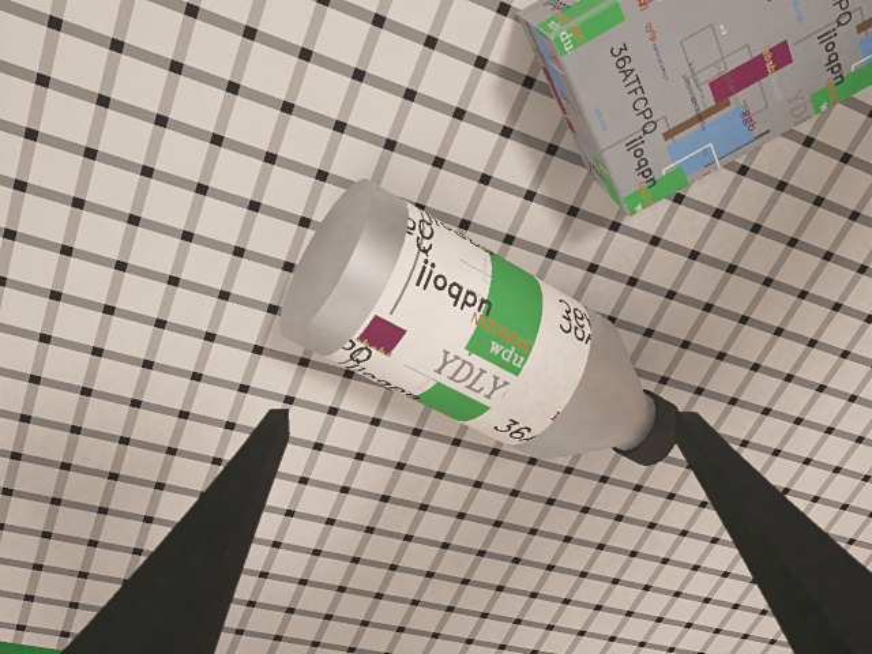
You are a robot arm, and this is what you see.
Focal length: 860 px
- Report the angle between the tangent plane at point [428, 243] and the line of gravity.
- 28 degrees
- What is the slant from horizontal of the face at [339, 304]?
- 1 degree
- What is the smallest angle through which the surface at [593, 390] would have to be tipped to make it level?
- 26 degrees
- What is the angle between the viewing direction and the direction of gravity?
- 30 degrees
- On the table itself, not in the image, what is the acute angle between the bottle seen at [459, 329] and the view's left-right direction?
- 34 degrees
